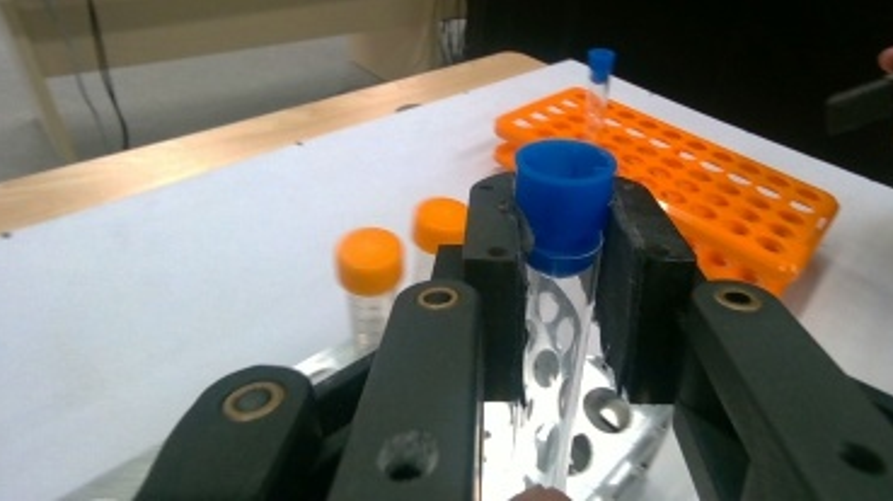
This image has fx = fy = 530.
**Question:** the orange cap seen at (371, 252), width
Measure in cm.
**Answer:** 1.9 cm, roughly.

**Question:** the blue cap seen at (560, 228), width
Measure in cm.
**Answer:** 1.6 cm, roughly.

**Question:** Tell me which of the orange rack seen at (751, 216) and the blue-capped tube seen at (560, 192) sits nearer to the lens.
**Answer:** That's the blue-capped tube.

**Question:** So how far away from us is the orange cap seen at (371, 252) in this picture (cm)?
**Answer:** I'd estimate 16.0 cm.

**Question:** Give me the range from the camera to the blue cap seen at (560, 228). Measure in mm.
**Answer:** The depth is 95 mm.

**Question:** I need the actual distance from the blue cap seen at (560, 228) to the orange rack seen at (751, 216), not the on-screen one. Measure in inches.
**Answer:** 12.1 in or so.

